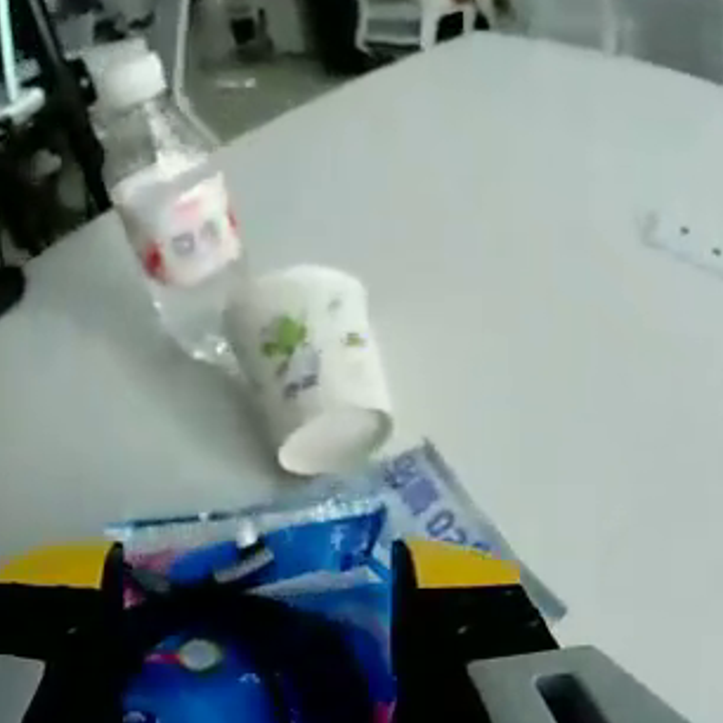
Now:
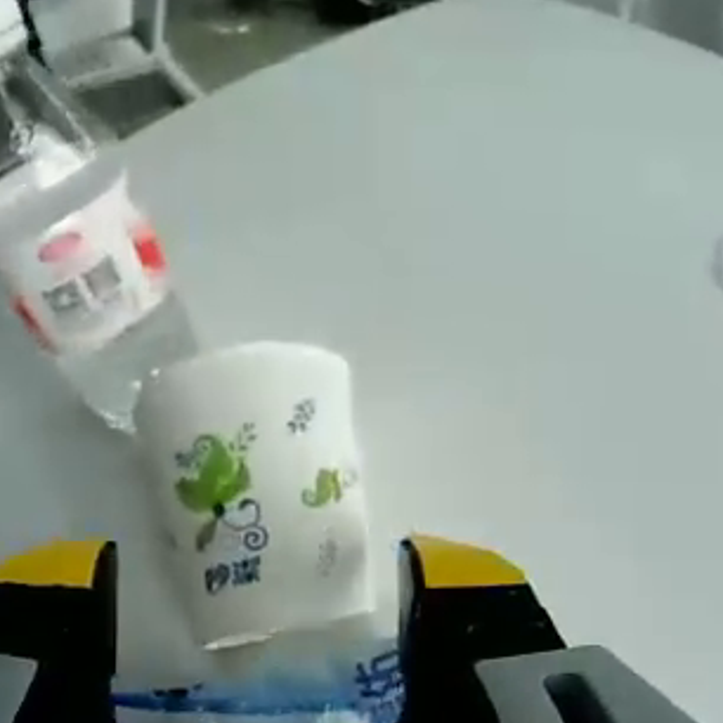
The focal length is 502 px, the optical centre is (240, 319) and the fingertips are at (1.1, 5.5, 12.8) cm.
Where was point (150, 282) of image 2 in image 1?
[234, 239]
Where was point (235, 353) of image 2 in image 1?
[292, 273]
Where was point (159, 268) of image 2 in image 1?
[237, 233]
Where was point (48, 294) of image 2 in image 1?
[176, 239]
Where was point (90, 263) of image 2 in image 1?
[202, 221]
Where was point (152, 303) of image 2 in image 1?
[234, 254]
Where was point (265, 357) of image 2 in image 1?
[311, 275]
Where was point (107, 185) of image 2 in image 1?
[213, 174]
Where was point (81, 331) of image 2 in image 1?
[194, 266]
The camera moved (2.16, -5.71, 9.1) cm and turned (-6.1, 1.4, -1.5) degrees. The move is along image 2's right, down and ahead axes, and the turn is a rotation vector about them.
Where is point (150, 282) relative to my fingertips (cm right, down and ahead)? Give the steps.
Same point in image 1: (234, 239)
Lens distortion: small
With the camera's turn undone = (234, 239) rotated by (6.1, -1.4, 1.5) degrees = (224, 183)
Shift in y = 183 - 282 = -99 px
Pixels from centre = 183 - 319 = -136 px
Depth = (focal length · move down - pixels from centre · move ahead) / shift = (502 · (-5.71) - (-136) · 9.1) / (-99) = (-2866.42 - (-1237.6)) / (-99) = -1628.82 / (-99) = 16.5 cm
Right of the camera = (x - centre x) · depth / focal length = (150 - 240) · 16.5 / 502 = -3.0 cm
Down from the camera = (y - centre y) · depth / focal length = (282 - 319) · 16.5 / 502 = -1.2 cm
Offset = (right, down, depth) - fingertips = (-3.0, -1.2, 16.5) - (1.1, 5.5, 12.8) = (-4.1, -6.7, 3.7) cm
Between the fingers? no
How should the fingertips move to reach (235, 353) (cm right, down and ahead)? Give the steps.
Same point in image 1: (292, 273)
Lens distortion: small
With the camera's turn undone = (292, 273) rotated by (6.1, -1.4, 1.5) degrees = (282, 220)
Shift in y = 220 - 353 = -133 px
Pixels from centre = 220 - 319 = -99 px
Depth = (focal length · move down - pixels from centre · move ahead) / shift = (502 · (-5.71) - (-99) · 9.1) / (-133) = (-2866.42 - (-900.9)) / (-133) = -1965.52 / (-133) = 14.8 cm
Right of the camera = (x - centre x) · depth / focal length = (235 - 240) · 14.8 / 502 = -0.1 cm
Down from the camera = (y - centre y) · depth / focal length = (353 - 319) · 14.8 / 502 = 1.0 cm
Offset = (right, down, depth) - fingertips = (-0.1, 1.0, 14.8) - (1.1, 5.5, 12.8) = (-1.2, -4.5, 2.0) cm
Between the fingers? no
